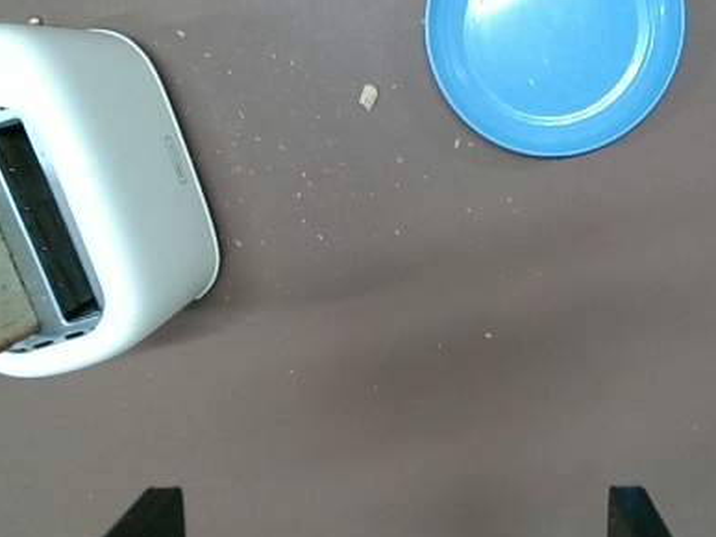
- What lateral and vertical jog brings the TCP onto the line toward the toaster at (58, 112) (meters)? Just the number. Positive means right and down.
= -0.223, -0.110
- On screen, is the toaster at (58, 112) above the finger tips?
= yes
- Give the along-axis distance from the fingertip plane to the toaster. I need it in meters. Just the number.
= 0.276
